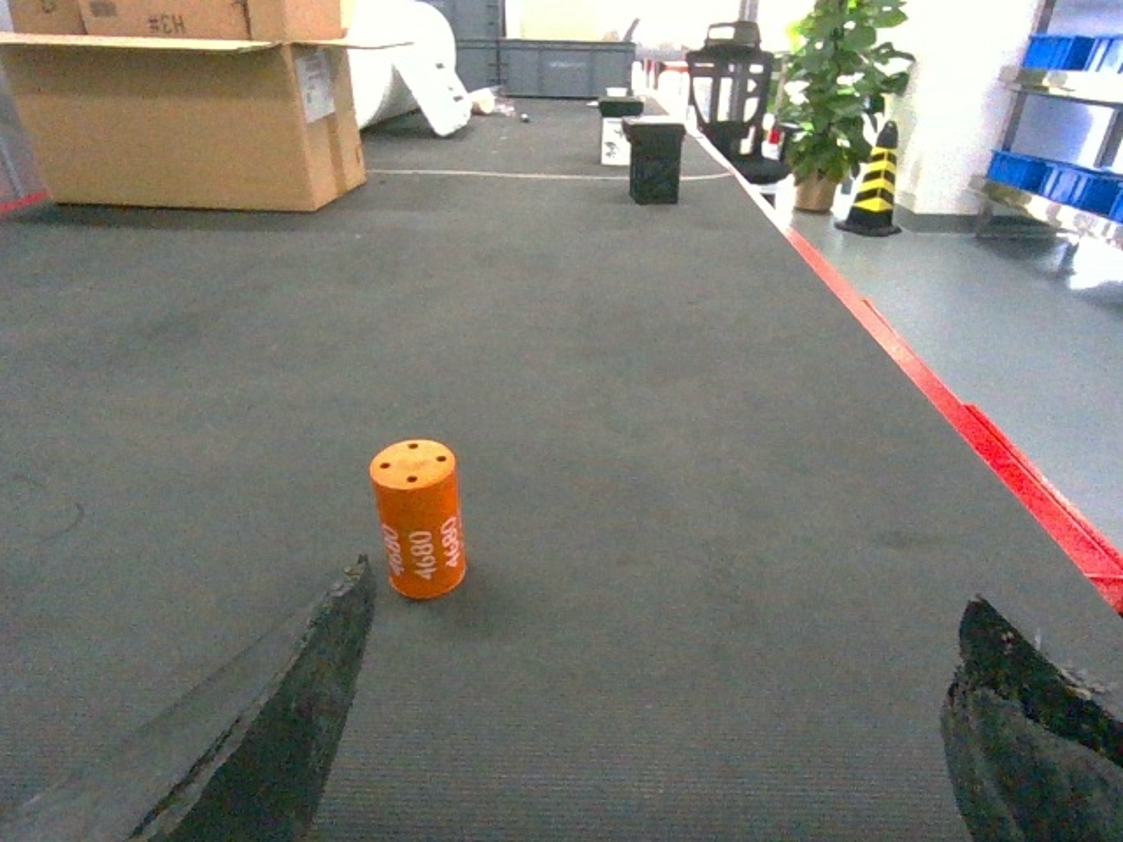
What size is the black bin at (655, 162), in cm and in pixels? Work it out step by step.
Physical size ~ 14.0 cm
Opposite edges: (653, 116), (657, 202)
Apparent size = sqrt((657 - 653)**2 + (202 - 116)**2) = 86 px
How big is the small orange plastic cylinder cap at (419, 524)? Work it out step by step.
Physical size ~ 9.0 cm
Opposite edges: (410, 440), (427, 599)
Apparent size = sqrt((427 - 410)**2 + (599 - 440)**2) = 160 px
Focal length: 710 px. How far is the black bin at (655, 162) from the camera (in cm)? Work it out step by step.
Depth = focal length * physical size / apparent size = 710 * 14.0 / 86 = 115.6 cm
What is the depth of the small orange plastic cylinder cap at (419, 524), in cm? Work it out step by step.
Depth = focal length * physical size / apparent size = 710 * 9.0 / 160 = 39.9 cm
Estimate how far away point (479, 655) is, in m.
0.366
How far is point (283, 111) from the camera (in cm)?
106.7
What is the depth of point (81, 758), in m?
0.314
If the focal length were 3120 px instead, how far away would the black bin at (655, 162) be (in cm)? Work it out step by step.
Depth = focal length * physical size / apparent size = 3120 * 14.0 / 86 = 507.9 cm
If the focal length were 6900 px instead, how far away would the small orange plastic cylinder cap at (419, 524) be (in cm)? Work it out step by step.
Depth = focal length * physical size / apparent size = 6900 * 9.0 / 160 = 388.1 cm
